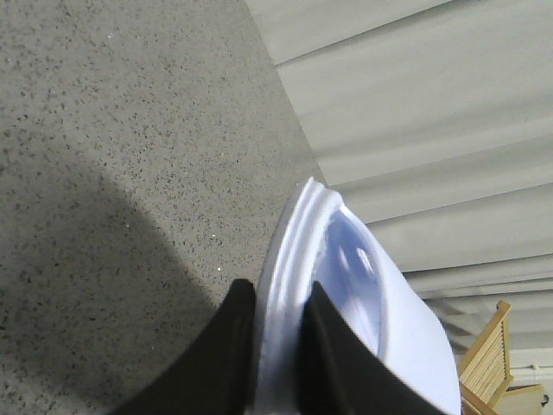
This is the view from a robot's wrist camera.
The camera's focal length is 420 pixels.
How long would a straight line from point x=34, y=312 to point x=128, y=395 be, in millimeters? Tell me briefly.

Looks like 76 millimeters.

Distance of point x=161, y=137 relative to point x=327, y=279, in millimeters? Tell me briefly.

Somewhere around 187 millimeters.

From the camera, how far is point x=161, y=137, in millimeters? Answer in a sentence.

I'd estimate 302 millimeters.

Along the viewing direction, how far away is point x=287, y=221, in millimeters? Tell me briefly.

Estimated at 113 millimeters.

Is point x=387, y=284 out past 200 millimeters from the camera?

No.

